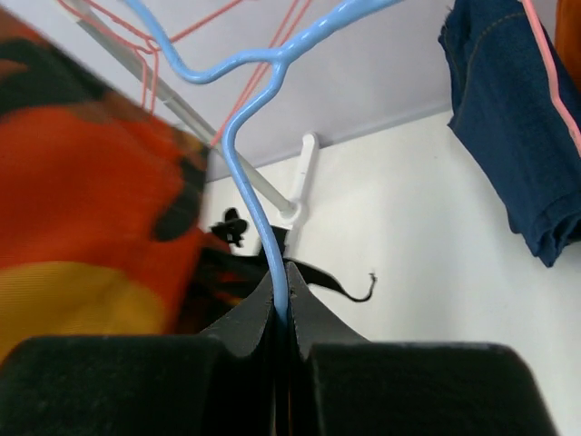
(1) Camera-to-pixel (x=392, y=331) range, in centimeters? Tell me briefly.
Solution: Depth: 48.9 cm.
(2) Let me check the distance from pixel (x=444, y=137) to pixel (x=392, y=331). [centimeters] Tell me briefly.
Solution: Just about 32.6 cm.
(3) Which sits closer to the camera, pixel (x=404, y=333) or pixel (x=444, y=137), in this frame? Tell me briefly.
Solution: That would be pixel (x=404, y=333).
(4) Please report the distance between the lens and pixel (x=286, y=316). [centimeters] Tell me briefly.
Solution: That's 9.4 cm.
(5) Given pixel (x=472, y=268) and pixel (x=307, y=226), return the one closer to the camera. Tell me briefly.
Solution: That would be pixel (x=472, y=268).
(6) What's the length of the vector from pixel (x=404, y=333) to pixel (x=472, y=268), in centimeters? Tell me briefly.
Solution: It comes to 12.5 cm.
